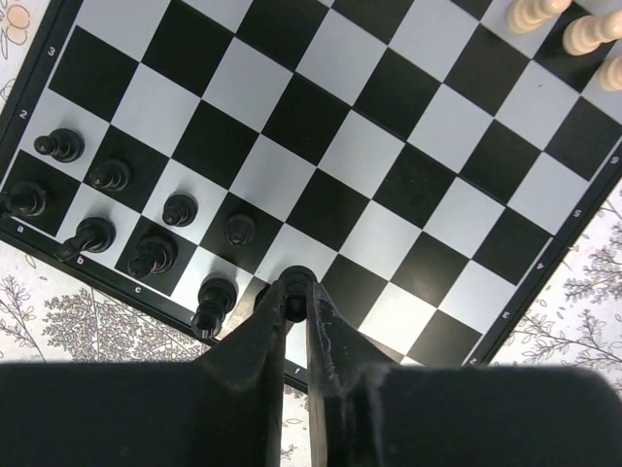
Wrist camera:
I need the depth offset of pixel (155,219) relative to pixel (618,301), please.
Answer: -4.9 centimetres
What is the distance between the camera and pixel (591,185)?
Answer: 22.1 centimetres
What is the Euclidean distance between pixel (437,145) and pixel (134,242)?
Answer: 15.8 centimetres
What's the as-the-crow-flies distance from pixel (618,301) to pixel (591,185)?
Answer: 8.4 centimetres
